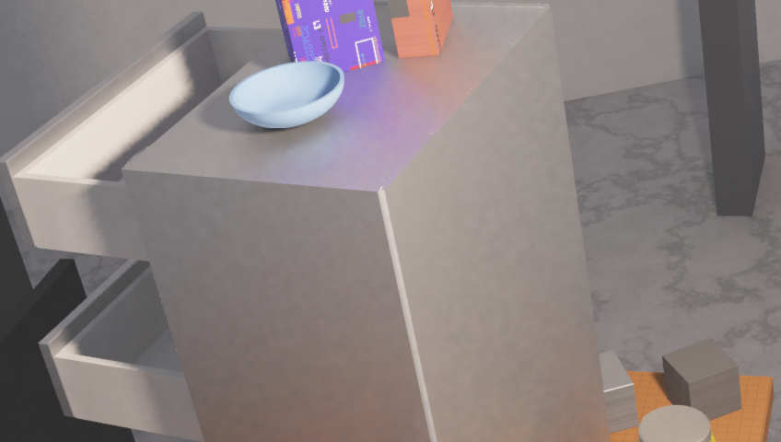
The picture puts the box at pixel (x=618, y=393) at a depth of 1.59 metres.
The picture puts the cube at pixel (x=703, y=379) at a depth of 1.57 metres.
The bowl at pixel (x=288, y=94) is at a depth of 1.28 metres.
Of the two, the surface at (x=312, y=121) and the surface at (x=679, y=193), the farther is the surface at (x=679, y=193).
Looking through the camera, the surface at (x=95, y=221) is about 1.29 metres away.
The cube at pixel (x=703, y=379) and the bowl at pixel (x=288, y=94) are 0.58 metres apart.
The z-distance from the camera to the surface at (x=448, y=152) is 1.20 metres.
In the real scene, the box at pixel (x=618, y=393) and the surface at (x=679, y=193) are separated by 1.96 metres, point to point.
